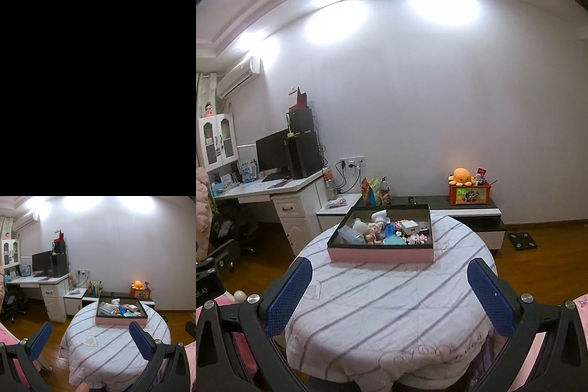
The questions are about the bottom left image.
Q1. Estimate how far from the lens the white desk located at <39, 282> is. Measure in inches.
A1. About 46.2 in.

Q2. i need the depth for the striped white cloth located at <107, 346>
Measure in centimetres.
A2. I'd estimate 33.0 cm.

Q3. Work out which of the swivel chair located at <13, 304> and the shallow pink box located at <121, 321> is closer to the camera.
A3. It's the shallow pink box.

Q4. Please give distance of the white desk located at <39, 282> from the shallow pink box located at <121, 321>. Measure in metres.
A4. Around 1.266 m.

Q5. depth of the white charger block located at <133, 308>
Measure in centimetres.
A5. I'd estimate 51.1 cm.

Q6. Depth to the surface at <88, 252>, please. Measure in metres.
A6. 1.458 m from the camera.

